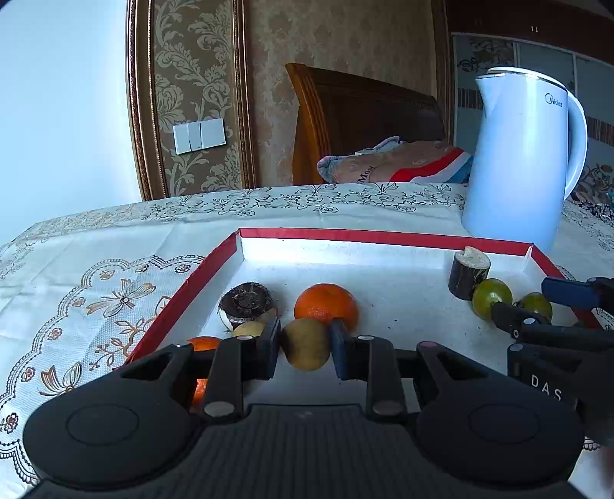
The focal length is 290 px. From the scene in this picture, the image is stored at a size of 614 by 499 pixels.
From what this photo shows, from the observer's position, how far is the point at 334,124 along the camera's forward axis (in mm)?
1122

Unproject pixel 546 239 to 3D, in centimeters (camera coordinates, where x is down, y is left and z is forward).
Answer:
(-2.1, -31.8, 27.7)

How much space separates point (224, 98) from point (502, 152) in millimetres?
828

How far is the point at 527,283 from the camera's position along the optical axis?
230mm

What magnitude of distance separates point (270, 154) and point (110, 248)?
85.2 centimetres

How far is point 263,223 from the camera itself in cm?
37.9

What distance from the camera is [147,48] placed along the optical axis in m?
0.55

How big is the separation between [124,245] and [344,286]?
300 millimetres

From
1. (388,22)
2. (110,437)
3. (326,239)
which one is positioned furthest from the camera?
(388,22)

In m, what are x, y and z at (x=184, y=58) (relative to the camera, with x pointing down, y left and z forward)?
(-0.585, 0.356, 0.653)

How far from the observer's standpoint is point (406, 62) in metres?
1.68

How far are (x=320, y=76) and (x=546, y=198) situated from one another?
108.7cm

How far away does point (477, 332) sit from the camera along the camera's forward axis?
0.605 feet

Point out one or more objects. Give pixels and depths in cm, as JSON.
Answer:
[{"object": "small yellow-brown fruit", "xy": [306, 344], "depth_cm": 13.1}, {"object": "red-rimmed tray", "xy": [384, 237], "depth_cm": 26.5}, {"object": "dark round fruit", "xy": [248, 303], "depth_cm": 19.5}, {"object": "floral tablecloth", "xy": [96, 269], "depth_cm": 28.8}]

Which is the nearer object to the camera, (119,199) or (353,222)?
(353,222)

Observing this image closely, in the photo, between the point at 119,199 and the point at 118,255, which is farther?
the point at 119,199

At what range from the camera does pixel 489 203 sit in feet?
0.99

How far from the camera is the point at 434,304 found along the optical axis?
0.713ft
